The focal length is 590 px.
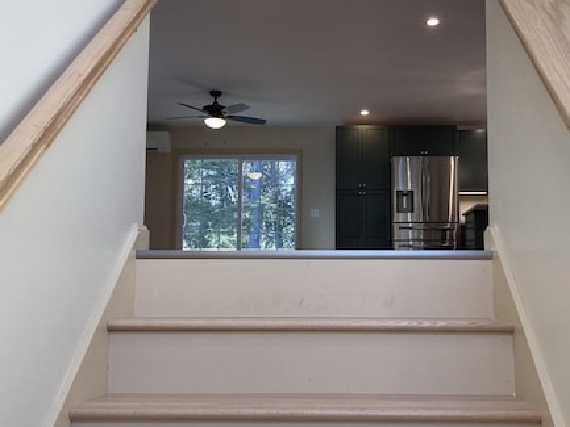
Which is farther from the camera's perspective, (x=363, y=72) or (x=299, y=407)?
(x=363, y=72)

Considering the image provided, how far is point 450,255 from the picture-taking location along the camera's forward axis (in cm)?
169

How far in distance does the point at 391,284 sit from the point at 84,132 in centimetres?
93

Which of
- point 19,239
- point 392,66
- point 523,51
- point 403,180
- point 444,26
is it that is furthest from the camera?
point 403,180

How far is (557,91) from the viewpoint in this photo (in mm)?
1099

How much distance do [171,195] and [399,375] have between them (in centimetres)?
670

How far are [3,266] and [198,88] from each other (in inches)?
222

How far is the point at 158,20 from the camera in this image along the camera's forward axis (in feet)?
15.4

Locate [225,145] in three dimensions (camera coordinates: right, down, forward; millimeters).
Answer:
(-785, -913, 7909)

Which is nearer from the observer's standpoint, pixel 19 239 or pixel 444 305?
pixel 19 239

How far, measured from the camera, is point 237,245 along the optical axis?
7.90 meters

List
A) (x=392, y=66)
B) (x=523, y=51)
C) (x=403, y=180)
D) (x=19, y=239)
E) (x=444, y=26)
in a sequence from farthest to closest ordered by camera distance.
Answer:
(x=403, y=180)
(x=392, y=66)
(x=444, y=26)
(x=523, y=51)
(x=19, y=239)

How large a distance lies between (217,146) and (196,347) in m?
6.57

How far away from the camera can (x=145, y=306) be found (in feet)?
5.72

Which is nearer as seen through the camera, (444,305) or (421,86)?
(444,305)

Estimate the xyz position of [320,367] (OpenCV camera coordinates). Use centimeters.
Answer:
(9, 39, 148)

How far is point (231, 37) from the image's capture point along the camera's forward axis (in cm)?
502

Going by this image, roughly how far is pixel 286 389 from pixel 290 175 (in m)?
6.48

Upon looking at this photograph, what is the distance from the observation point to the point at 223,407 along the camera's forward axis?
129 centimetres

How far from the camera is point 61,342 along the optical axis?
1.29 m

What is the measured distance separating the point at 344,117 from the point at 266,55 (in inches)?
84.8

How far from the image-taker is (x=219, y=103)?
7.07 meters

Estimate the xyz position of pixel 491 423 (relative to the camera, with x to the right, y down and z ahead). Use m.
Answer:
(0.45, 0.45, 1.24)
